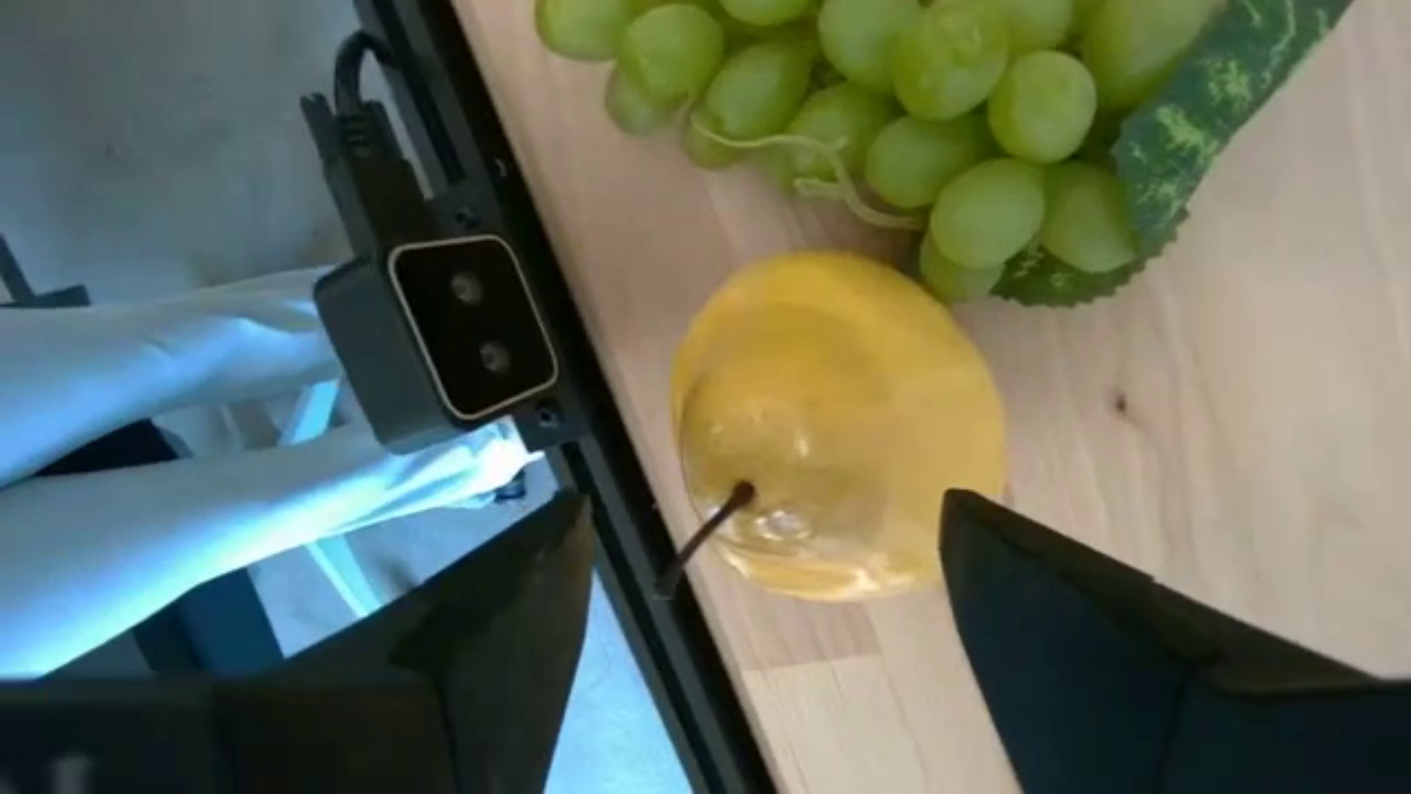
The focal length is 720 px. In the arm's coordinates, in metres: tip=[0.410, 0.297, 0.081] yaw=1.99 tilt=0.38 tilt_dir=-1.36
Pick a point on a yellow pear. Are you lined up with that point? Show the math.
Yellow pear: pixel (838, 431)
Spot straight below the gripper: (771, 515)
Error right in the picture ~ 0.008 m
Error up in the picture ~ 0.012 m
Picture right, in the arm's axes = (cos(yaw), sin(yaw)) = (cos(1.99), sin(1.99)) = (-0.407, 0.913)
Picture up, in the arm's axes = (-sin(yaw), cos(yaw)) = (-0.913, -0.407)
Move = error right * picture right + error up * picture up = 0.008 * (-0.407, 0.913) + 0.012 * (-0.913, -0.407) = (-0.014, 0.002) m
Target = tip + move = (0.410, 0.297) + (-0.014, 0.002) = (0.396, 0.299) m
Distance to move = sqrt((-0.014)**2 + 0.002**2) = 0.014 m
Lined up (within 0.02 m)? 0.014 < 0.02, so yes
